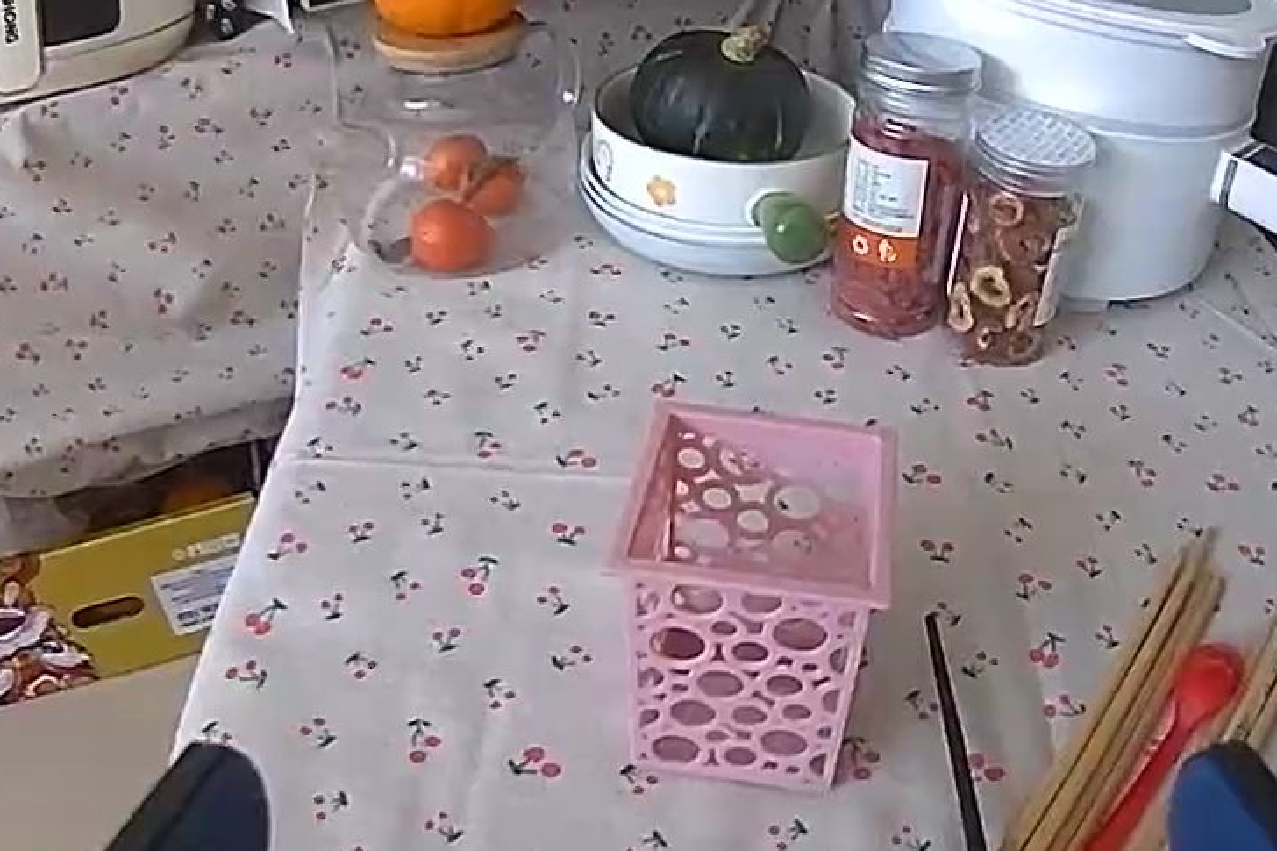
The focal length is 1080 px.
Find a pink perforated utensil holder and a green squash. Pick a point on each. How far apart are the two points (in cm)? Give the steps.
Pink perforated utensil holder: at (756, 522), depth ≈ 36.0 cm
Green squash: at (707, 93), depth ≈ 54.8 cm
Gap in the image plane ≈ 21.2 cm
Depth gap = 54.8 − 36.0 = 18.8 cm
Total distance = √(gap in the image plane² + depth gap²) = √(21.2² + 18.8²) = 28.3 cm
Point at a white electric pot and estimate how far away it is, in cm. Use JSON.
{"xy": [1097, 21], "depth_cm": 46.0}
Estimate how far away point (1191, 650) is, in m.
0.392
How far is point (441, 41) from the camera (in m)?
0.512
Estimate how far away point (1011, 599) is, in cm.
41.8
